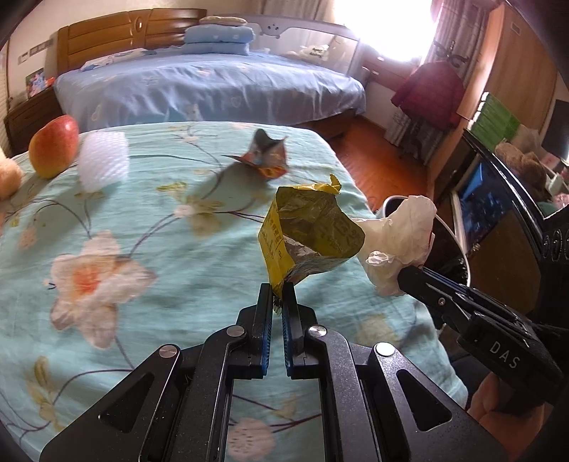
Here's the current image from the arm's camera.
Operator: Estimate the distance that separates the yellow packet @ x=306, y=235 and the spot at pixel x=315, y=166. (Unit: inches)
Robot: Around 8.3 in.
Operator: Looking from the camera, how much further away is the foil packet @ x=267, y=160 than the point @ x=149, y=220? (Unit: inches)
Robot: Around 1.9 in.
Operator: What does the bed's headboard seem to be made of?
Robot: Wood, with padded-looking panels
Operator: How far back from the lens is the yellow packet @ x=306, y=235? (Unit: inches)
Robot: Around 4.0 in.
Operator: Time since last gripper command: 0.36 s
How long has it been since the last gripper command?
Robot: 0.36 s
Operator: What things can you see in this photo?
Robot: A floral-covered table with fruit and crumpled packets, a black gripper, a hand, and a bed in the background.
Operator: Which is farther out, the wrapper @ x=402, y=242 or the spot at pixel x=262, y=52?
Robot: The spot at pixel x=262, y=52.
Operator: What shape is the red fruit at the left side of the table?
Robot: Roughly round
